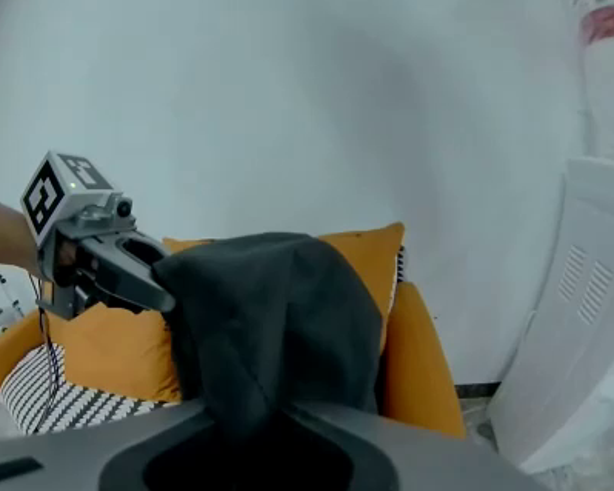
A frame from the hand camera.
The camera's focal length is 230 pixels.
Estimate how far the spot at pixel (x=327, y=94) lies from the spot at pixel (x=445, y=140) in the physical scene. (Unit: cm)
About 26.3 cm
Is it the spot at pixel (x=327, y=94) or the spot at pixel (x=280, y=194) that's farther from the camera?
The spot at pixel (x=280, y=194)
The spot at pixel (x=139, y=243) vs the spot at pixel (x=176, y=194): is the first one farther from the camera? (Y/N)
N
